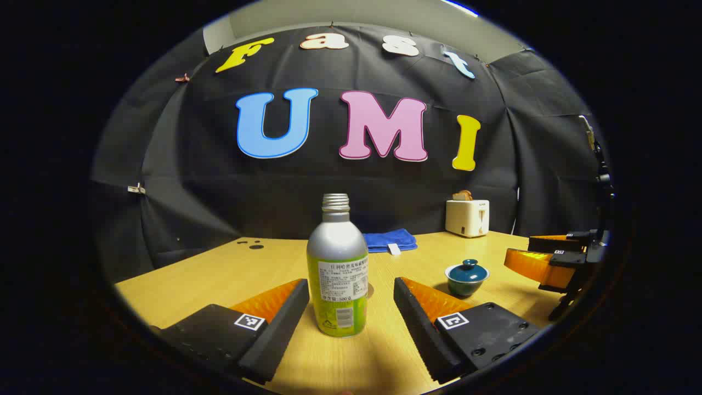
**Question:** Determine whether the white toaster at pixel (466, 217) is positioned at a distance of less than 800 mm from the camera. Answer yes or no.
**Answer:** Yes

**Question:** camera to point (418, 107) distance pls
I need it in millimetres.
**Answer:** Approximately 598 mm

**Question:** Determine the distance from point (418, 107) to point (234, 277). I need it in millimetres.
**Answer:** Approximately 874 mm

**Question:** I'd like the distance from the camera to the folded blue cloth at pixel (389, 240). I need it in millimetres.
**Answer:** Approximately 571 mm

